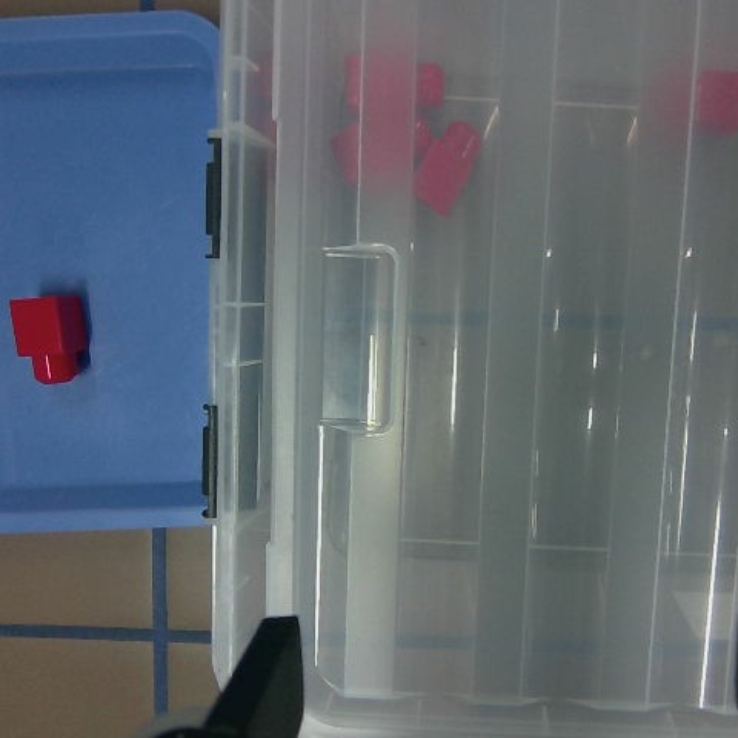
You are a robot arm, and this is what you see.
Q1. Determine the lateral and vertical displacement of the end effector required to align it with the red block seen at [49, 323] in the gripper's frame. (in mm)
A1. left by 280, then up by 54

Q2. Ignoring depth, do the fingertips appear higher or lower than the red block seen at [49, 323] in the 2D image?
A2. lower

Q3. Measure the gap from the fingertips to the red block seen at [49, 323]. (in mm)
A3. 419

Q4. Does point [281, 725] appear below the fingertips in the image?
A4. yes

